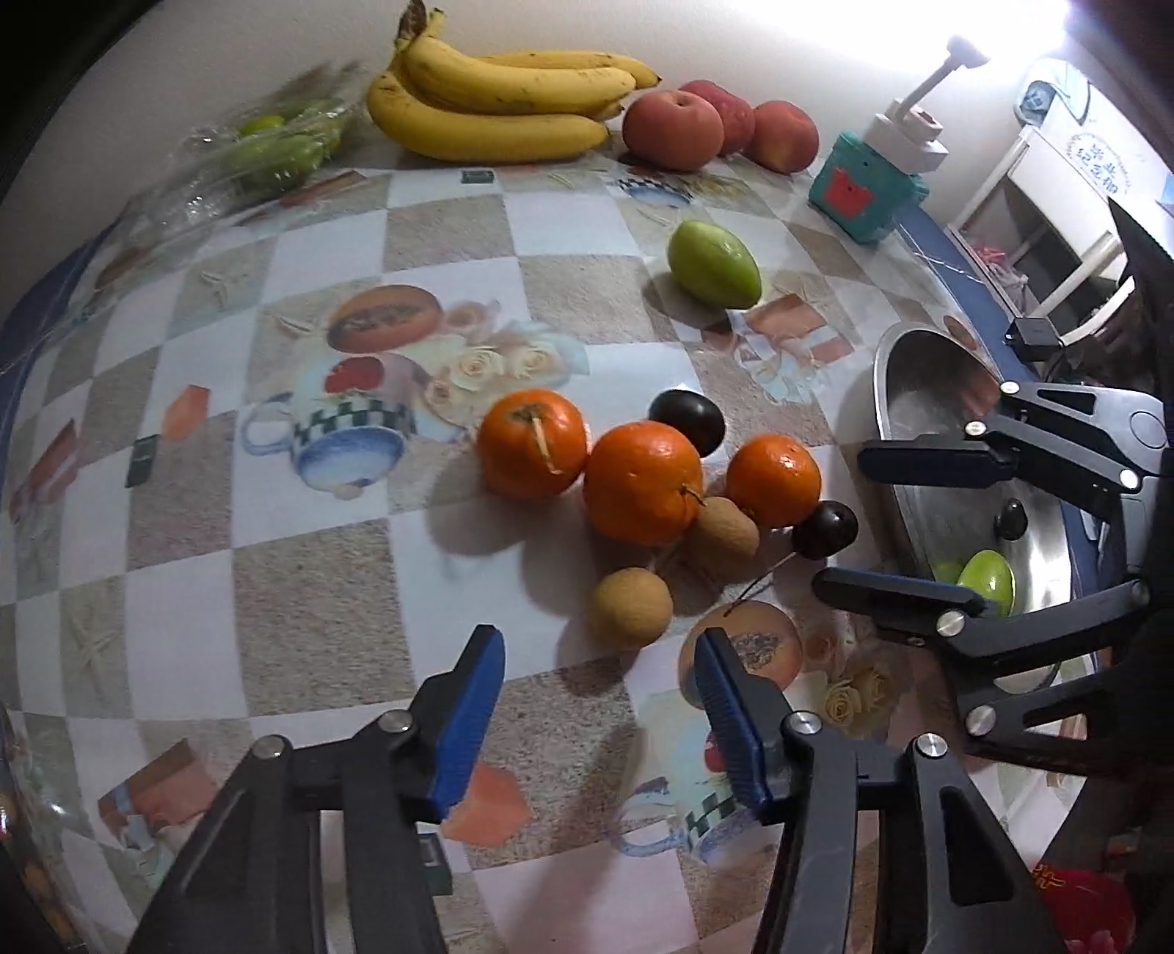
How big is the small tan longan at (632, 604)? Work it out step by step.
True size ≈ 2.5 cm
Endpoints: (630, 567), (635, 649)
Size in pixels = sqrt((635 - 630)^2 + (649 - 567)^2) = 82 px
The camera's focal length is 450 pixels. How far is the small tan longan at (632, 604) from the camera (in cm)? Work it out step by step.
Depth = focal length * true size / size in pixels = 450 * 2.5 / 82 = 13.7 cm
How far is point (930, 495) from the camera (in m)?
0.203
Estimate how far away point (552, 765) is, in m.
0.128
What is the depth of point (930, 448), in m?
0.122
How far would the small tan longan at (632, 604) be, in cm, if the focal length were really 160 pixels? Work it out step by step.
Depth = focal length * true size / size in pixels = 160 * 2.5 / 82 = 4.9 cm
